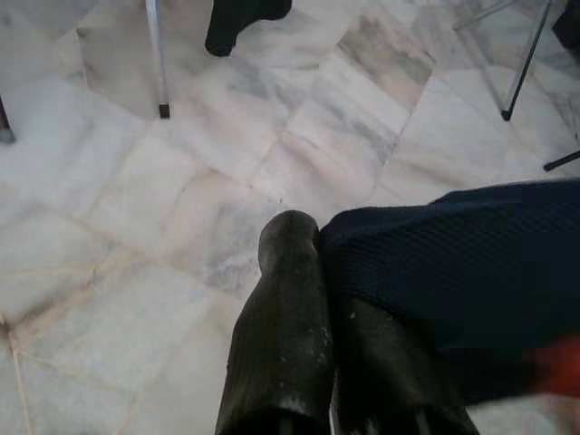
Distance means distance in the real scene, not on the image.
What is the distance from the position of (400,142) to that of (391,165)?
85 mm

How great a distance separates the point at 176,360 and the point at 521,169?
3.499 feet

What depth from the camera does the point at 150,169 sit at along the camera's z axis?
0.77m

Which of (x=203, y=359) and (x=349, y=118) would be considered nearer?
(x=203, y=359)

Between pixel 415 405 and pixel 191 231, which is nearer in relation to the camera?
pixel 415 405

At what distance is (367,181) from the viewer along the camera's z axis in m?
0.90

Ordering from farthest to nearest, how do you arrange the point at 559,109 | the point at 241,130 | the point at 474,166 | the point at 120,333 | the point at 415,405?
the point at 559,109 → the point at 474,166 → the point at 241,130 → the point at 120,333 → the point at 415,405

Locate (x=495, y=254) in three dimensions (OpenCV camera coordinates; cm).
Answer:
(3.7, 0.6, 6.5)

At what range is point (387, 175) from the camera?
3.043 ft

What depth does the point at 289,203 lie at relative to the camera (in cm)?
82.6

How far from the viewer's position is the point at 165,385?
644 mm

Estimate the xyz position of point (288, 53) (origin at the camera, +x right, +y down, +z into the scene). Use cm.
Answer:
(-0.7, -46.9, 100.2)

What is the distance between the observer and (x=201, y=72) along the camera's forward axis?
0.90 metres

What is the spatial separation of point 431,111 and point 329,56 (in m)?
0.34

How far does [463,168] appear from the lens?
100.9 centimetres

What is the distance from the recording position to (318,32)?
1067 mm

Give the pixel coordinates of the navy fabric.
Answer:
[453,273]

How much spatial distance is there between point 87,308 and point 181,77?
1.854ft
